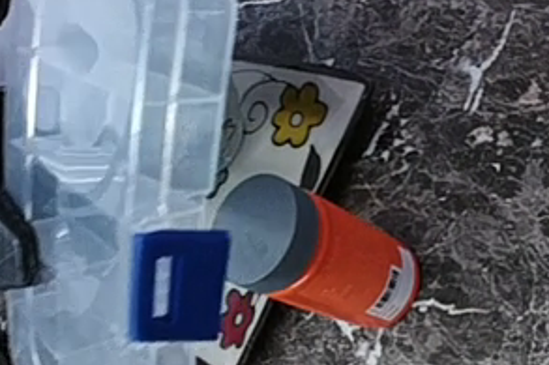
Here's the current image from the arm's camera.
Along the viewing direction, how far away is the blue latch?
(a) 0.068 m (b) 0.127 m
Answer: b
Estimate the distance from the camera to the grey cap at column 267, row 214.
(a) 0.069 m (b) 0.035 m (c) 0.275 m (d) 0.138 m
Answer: c
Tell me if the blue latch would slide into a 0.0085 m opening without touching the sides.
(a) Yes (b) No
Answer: b
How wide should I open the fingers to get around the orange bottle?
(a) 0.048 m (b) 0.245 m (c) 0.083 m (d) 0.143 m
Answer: a
